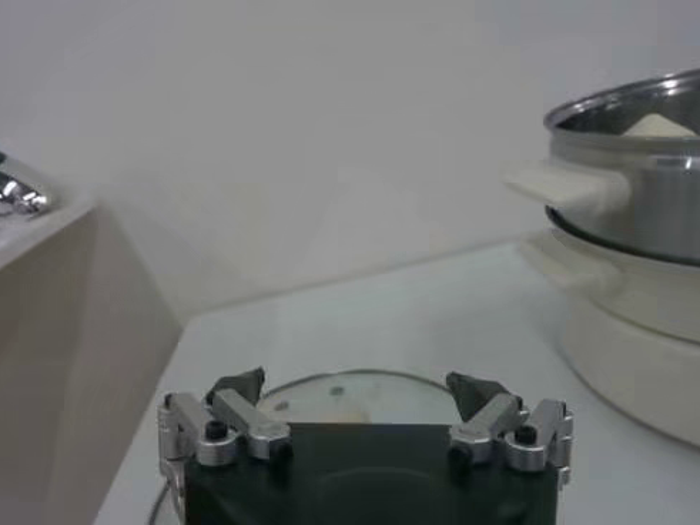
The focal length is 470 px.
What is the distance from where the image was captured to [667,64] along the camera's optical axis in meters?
0.62

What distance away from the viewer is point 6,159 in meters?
0.56

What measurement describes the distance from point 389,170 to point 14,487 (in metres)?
0.82

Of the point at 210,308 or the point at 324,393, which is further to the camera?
the point at 210,308

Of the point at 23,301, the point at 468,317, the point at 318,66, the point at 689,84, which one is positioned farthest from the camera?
the point at 23,301

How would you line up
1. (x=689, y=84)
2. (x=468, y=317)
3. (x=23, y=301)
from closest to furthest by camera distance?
(x=689, y=84) < (x=468, y=317) < (x=23, y=301)

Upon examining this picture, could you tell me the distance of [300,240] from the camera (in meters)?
0.67

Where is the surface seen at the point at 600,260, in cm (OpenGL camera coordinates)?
(17.0, 0.1, -32.0)

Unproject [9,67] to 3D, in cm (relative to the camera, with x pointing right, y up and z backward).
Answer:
(-41.9, 23.9, -56.2)

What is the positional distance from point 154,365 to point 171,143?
346 mm

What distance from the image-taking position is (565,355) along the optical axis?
443 millimetres

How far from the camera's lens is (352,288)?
2.177 ft

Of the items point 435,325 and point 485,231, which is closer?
point 435,325

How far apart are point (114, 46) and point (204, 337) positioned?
378 mm

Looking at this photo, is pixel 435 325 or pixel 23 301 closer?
pixel 435 325

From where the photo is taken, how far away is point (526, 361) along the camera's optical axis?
447 mm

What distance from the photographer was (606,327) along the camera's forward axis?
1.142 feet

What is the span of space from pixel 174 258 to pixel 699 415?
60.9 centimetres

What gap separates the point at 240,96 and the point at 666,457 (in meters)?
0.57

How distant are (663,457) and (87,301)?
704 millimetres

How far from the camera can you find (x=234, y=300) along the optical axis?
69.8cm

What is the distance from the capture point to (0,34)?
1.801 ft

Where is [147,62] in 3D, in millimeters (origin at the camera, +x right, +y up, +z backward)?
(-250, 247, -572)
